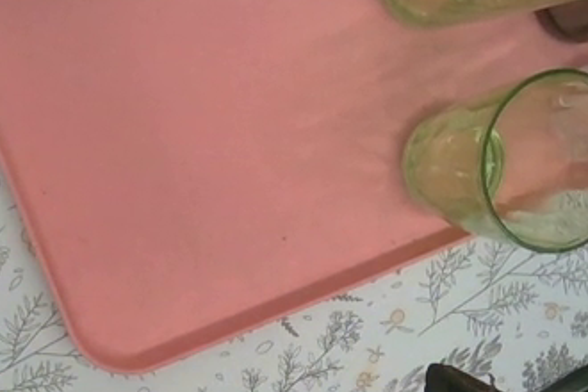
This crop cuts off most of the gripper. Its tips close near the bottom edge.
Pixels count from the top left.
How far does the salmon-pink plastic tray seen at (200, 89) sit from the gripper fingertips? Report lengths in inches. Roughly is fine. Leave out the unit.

10

